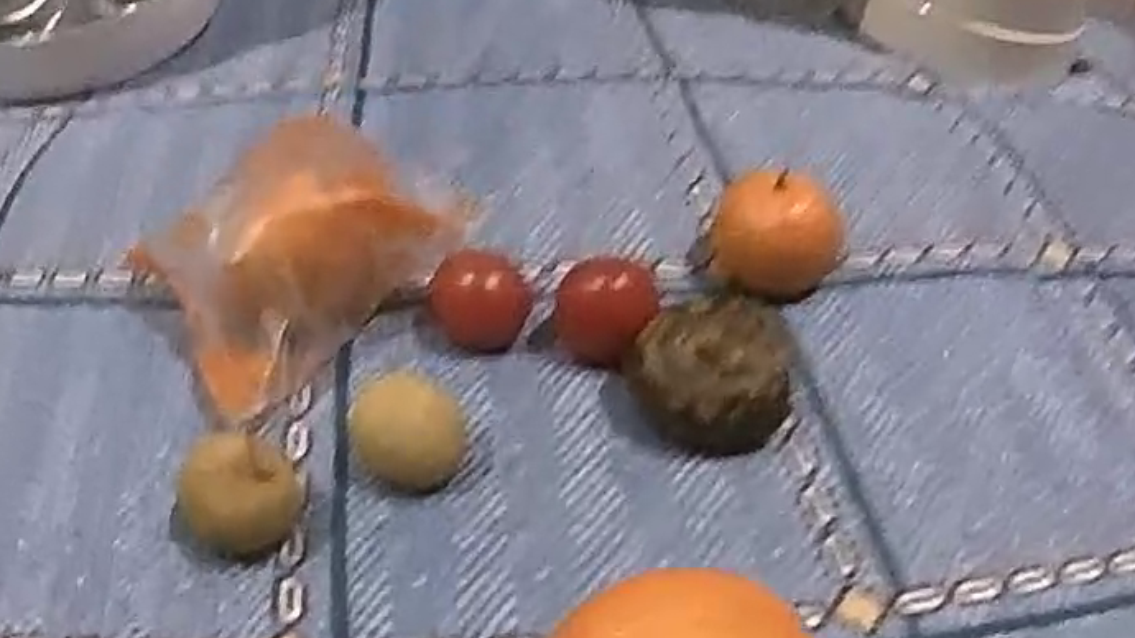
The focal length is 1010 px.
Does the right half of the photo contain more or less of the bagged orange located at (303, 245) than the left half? less
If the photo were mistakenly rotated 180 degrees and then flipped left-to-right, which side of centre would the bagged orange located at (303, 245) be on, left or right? left
